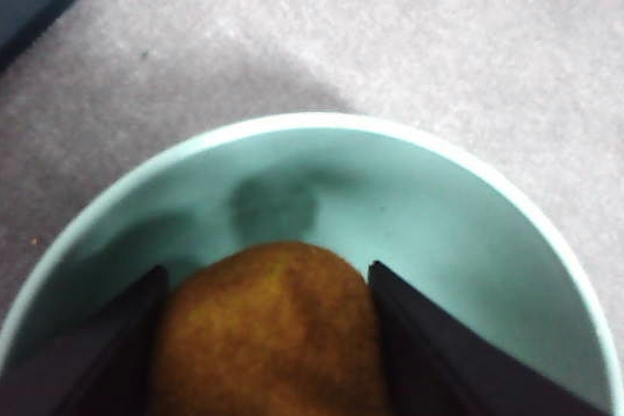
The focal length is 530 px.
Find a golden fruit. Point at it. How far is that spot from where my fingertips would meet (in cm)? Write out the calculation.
Where the fingertips would meet: pixel (274, 279), depth ≈ 12.3 cm
Golden fruit: pixel (267, 350), depth ≈ 9.2 cm
Ahead = object depth − fingertip depth = 9.2 − 12.3 = -3.1 cm
Right of the fingertips ≈ -0.1 cm
Down from the fingertips ≈ 0.5 cm
Distance = √(ahead² + right² + down²) = √((-3.1)² + (-0.1)² + 0.5²) = 3.1 cm
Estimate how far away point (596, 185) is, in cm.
17.6
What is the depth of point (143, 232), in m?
0.119
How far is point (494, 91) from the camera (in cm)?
17.4
